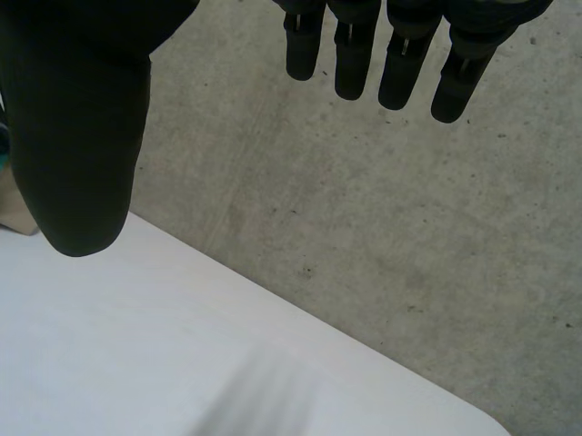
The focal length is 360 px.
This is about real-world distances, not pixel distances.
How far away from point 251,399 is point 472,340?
1.433 ft

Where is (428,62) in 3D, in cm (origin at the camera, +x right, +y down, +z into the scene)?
(24.2, -26.2, 61.0)

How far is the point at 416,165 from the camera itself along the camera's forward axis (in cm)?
63.3

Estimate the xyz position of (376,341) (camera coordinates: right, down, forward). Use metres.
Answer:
(0.169, 0.242, 0.685)

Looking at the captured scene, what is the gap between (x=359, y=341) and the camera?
68.9 centimetres

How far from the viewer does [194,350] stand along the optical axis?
0.449 meters

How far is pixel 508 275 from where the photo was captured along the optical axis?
2.009ft

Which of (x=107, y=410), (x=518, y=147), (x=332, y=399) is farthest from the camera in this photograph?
(x=518, y=147)

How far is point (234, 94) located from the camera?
70.4 cm

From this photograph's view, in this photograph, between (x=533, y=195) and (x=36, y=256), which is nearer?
(x=36, y=256)

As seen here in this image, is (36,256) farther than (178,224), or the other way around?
(178,224)

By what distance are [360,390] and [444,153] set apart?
1.349 feet

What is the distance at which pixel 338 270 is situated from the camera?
68.9cm

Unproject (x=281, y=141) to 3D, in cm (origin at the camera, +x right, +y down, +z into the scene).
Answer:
(-1.2, -14.2, 69.0)

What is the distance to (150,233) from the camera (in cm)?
73.2

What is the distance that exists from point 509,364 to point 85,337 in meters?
0.671

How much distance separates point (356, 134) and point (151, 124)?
43.0 centimetres

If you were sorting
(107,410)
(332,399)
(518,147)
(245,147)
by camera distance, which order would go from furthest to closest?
1. (245,147)
2. (518,147)
3. (332,399)
4. (107,410)

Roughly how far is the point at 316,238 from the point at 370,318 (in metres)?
0.184

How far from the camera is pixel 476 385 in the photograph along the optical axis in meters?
0.645

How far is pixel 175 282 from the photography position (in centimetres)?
58.9

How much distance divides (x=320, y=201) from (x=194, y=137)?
29.2cm

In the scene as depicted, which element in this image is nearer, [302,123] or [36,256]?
[36,256]
